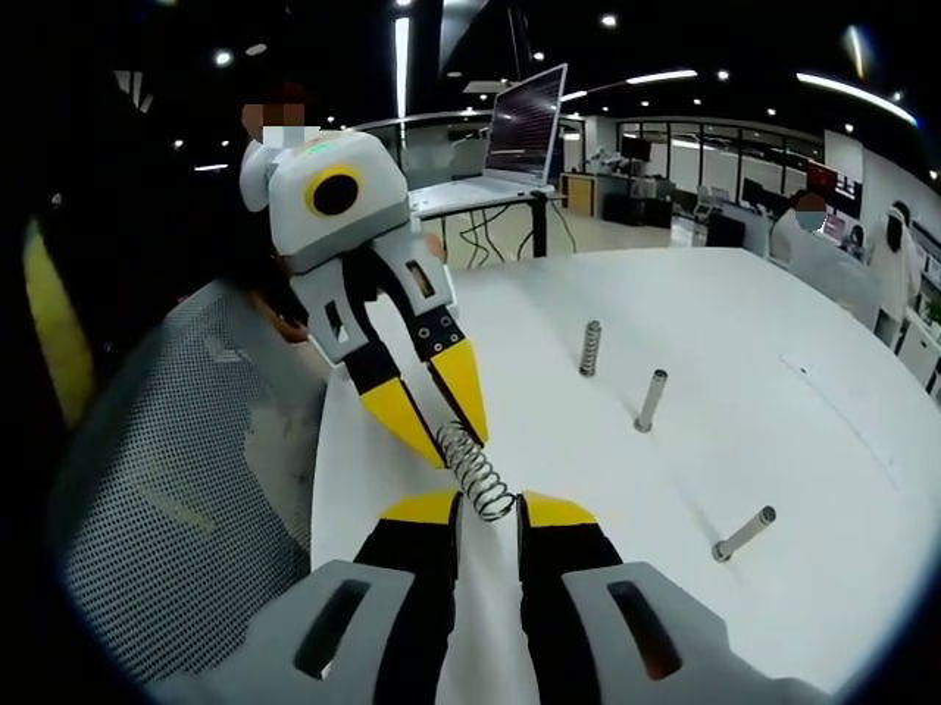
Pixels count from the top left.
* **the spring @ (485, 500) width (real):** 0.02 m.
